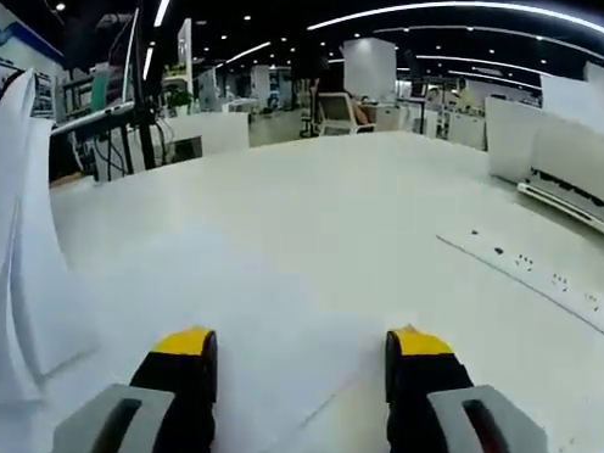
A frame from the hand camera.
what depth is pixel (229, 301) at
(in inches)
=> 5.9 inches.
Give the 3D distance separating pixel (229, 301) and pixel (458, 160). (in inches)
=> 21.9 inches.
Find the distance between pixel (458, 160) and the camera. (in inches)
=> 19.2 inches.
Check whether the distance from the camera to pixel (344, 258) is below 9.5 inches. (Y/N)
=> Y.
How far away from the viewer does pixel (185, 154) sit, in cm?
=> 173.1 centimeters.
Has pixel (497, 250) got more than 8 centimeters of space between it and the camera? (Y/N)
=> Y.
